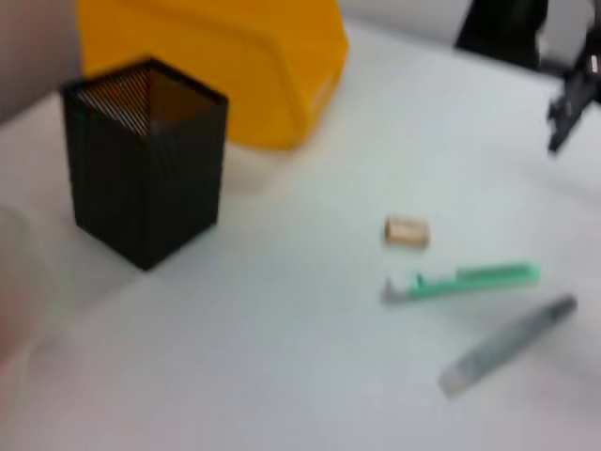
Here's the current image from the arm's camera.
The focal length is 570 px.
Input: Could you figure out which of the pen holder at (x=146, y=160) and the surface at (x=23, y=365) is farther away?
Output: The pen holder at (x=146, y=160)
Input: Tell me how far into the scene the surface at (x=499, y=118) sits, measured from the camera.
Output: 25.2 inches
Input: How far is the pen holder at (x=146, y=160) from the surface at (x=499, y=118)?
Output: 18.0 inches
Input: Distance from camera: which is greater, the surface at (x=134, y=204) or the surface at (x=579, y=217)?
Output: The surface at (x=579, y=217)
Input: quick check: the surface at (x=440, y=219) or the surface at (x=425, y=28) closer to cam?
Output: The surface at (x=440, y=219)
Input: If I'm looking through this camera, how far away is the surface at (x=398, y=336)?
Output: 14.9 inches
Input: Now find how far the surface at (x=425, y=28) is from the surface at (x=440, y=219).
Output: 15.3 inches
